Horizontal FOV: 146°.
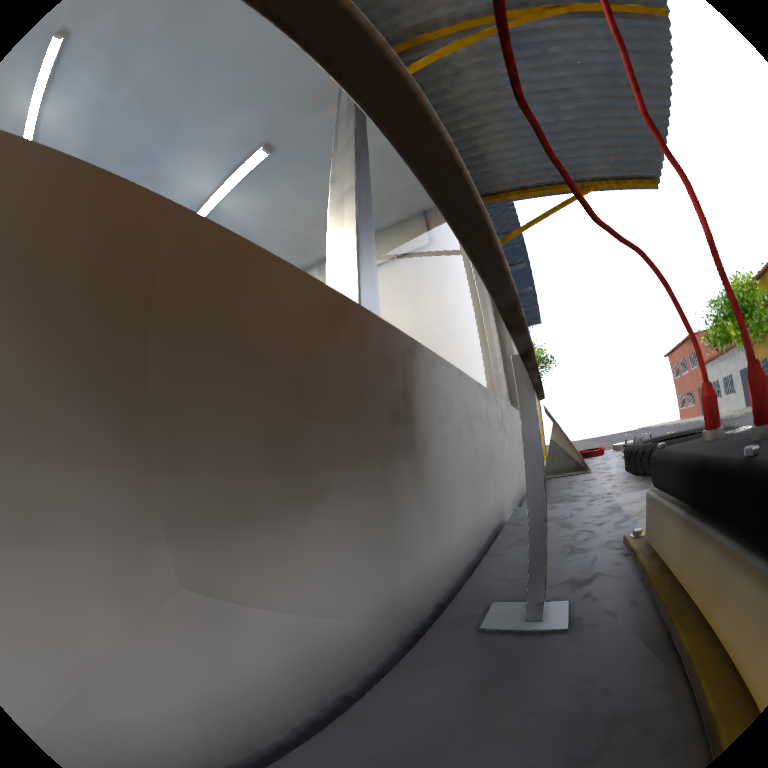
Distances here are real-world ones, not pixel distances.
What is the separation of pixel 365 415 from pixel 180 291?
0.12 meters

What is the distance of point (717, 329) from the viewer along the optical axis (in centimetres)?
736.3

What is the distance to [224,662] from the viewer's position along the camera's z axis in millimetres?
68

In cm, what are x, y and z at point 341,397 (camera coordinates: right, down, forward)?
(-2.4, 0.7, 16.6)

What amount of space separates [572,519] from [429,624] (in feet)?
0.92

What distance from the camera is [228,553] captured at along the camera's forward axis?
89 millimetres

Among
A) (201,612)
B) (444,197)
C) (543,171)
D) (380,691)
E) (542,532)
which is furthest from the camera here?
(543,171)

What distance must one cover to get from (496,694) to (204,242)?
247 mm

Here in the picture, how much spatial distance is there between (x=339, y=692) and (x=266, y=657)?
6.6 centimetres

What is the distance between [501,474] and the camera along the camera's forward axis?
525mm

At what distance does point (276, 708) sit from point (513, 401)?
1.22 m

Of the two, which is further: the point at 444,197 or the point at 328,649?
the point at 328,649

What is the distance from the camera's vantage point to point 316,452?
0.14 meters

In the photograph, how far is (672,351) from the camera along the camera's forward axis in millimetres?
16741

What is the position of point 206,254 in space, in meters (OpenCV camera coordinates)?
(-0.074, -0.054, 0.102)

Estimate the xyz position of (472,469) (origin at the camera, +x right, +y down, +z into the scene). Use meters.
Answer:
(0.112, 0.108, 0.359)

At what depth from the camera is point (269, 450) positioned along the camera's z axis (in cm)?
11.8

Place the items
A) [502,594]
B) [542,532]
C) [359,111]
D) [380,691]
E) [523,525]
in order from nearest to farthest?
[380,691], [542,532], [502,594], [523,525], [359,111]

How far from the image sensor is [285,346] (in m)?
0.14

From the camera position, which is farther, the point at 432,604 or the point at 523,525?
the point at 523,525

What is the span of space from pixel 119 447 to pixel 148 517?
0.02 metres

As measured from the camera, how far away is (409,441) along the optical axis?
8.89 inches

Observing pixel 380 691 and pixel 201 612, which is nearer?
pixel 201 612
